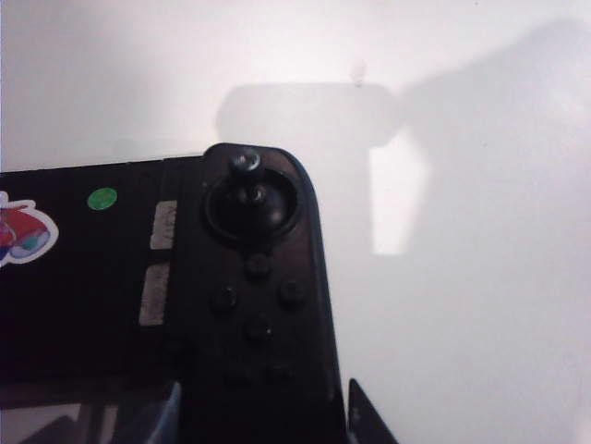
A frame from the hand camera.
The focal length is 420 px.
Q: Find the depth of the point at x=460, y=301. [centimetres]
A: 14.9
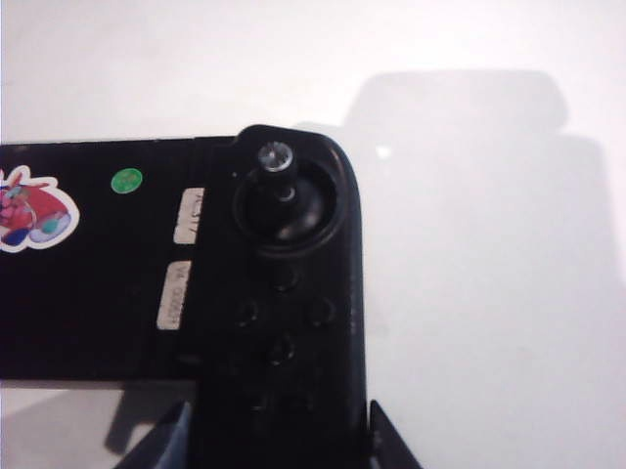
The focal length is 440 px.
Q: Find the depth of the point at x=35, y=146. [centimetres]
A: 15.1
